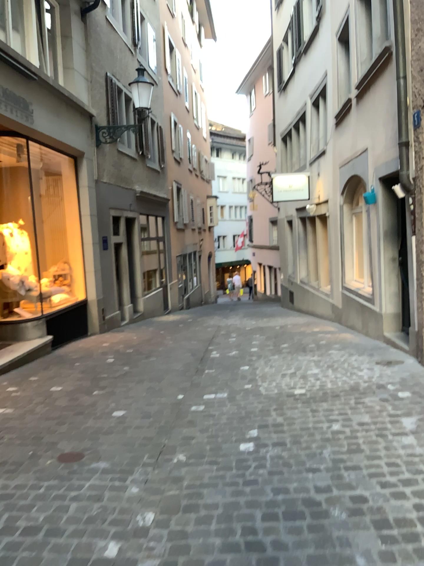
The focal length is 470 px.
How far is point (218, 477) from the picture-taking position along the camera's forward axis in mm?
2750

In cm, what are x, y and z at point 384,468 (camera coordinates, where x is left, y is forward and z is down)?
(-100, 271, 110)

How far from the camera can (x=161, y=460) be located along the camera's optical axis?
3041 millimetres

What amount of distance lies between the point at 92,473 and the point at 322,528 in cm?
141

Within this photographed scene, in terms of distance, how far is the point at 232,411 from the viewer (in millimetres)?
3924

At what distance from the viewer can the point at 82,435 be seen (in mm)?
3482

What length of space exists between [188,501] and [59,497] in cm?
71

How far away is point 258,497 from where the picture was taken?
2494mm

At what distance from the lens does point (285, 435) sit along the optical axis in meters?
3.30

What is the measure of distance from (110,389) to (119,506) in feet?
7.54

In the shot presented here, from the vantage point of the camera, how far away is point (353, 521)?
2.23 metres

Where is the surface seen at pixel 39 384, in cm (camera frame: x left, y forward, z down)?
(178, 491, 112)

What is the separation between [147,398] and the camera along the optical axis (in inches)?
174

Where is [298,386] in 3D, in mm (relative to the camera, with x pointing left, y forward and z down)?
(-819, 4430, 1035)

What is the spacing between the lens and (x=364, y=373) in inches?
182
